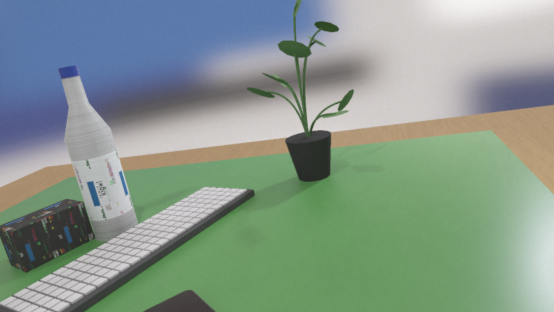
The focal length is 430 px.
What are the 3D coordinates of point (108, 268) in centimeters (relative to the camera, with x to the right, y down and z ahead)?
(-24.2, 16.2, 61.6)

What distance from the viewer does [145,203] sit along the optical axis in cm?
91.8

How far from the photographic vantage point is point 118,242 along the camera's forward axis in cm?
69.5

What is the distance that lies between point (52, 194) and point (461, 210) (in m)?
0.999

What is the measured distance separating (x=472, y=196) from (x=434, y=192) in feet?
0.193

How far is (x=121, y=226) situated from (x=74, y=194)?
41.8 cm

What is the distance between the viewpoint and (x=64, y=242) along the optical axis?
73.4 cm

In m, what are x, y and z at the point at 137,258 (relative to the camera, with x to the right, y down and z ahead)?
(-0.203, 0.149, 0.627)

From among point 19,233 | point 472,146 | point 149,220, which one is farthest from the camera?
point 472,146

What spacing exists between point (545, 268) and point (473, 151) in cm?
43.1

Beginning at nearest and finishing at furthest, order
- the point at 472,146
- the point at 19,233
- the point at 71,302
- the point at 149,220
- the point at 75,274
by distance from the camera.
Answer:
the point at 71,302
the point at 75,274
the point at 19,233
the point at 149,220
the point at 472,146

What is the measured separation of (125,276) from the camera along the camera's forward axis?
1.951ft

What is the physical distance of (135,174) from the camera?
117.1cm

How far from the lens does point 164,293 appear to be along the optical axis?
55.2cm

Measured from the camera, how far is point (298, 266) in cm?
55.7

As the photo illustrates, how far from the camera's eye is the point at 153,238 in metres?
0.685

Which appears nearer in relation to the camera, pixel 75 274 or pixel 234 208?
pixel 75 274

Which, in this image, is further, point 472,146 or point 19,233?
point 472,146

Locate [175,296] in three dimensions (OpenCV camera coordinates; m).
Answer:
(-0.123, 0.172, 0.524)

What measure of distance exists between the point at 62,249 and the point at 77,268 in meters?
0.127

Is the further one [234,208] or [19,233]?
[234,208]

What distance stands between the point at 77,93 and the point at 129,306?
370mm

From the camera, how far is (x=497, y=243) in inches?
20.67
